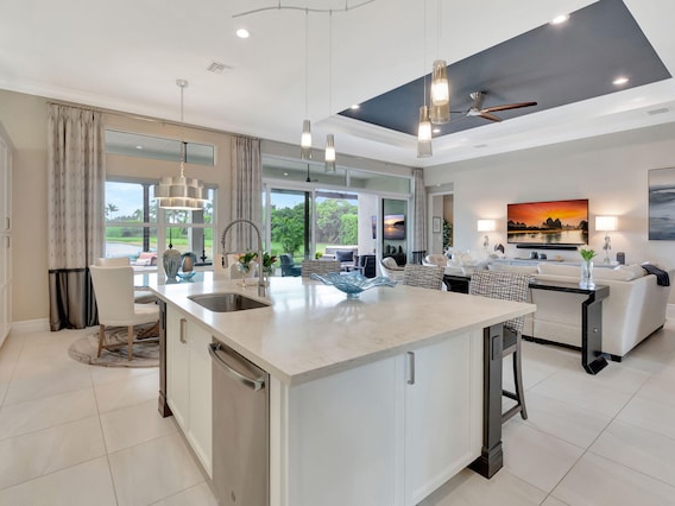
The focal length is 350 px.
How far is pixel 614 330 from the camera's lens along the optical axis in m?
3.45

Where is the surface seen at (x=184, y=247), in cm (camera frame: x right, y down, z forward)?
(-249, -9, 573)

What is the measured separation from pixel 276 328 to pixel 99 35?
3.48 metres

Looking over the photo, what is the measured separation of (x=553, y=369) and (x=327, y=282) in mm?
2471

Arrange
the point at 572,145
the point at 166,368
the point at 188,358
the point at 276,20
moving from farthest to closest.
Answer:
the point at 572,145 → the point at 276,20 → the point at 166,368 → the point at 188,358

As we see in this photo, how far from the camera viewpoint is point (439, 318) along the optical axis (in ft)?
5.48

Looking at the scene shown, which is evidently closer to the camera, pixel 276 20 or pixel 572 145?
pixel 276 20

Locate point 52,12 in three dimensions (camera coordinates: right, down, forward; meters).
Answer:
(-2.35, -1.99, 2.90)

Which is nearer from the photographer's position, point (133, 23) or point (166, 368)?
point (166, 368)

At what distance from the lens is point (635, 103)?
16.6 feet

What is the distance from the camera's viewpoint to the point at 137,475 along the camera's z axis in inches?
73.0

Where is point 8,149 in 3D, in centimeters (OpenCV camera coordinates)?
(-369, -117, 394)

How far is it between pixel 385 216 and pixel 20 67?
270 inches

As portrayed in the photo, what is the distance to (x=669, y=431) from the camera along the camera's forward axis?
7.34ft

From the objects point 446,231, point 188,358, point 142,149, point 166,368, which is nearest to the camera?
point 188,358

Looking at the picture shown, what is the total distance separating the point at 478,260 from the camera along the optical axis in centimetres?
545

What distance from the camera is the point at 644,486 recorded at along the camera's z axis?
5.80 ft

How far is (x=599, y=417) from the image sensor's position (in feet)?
7.95

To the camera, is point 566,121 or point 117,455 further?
point 566,121

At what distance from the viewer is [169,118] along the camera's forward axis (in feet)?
17.3

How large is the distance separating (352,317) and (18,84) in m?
5.17

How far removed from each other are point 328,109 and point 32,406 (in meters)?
4.56

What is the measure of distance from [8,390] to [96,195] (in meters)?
2.75
